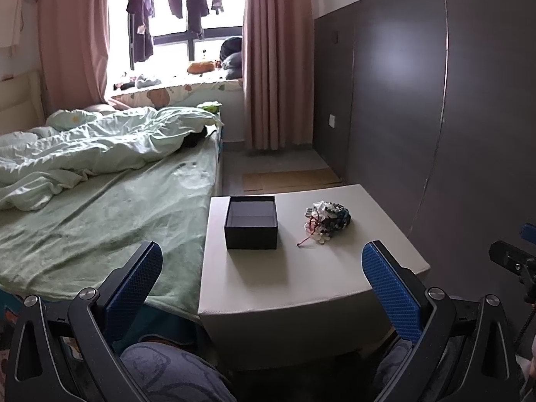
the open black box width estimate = 101 millimetres
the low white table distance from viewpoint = 392 millimetres
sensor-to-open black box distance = 454 millimetres
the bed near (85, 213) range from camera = 545 millimetres
